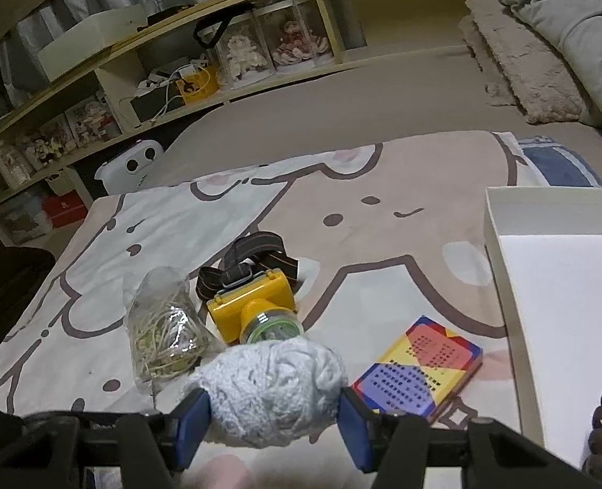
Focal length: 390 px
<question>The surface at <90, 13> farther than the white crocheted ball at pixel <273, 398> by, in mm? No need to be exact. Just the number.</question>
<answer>1062</answer>
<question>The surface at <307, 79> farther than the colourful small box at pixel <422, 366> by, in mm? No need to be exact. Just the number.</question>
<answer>752</answer>
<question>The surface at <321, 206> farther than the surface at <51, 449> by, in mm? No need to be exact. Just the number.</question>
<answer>411</answer>
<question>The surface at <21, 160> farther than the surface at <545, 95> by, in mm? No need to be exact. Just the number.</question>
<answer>787</answer>
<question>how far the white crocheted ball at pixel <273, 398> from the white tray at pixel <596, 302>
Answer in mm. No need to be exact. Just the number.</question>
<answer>288</answer>
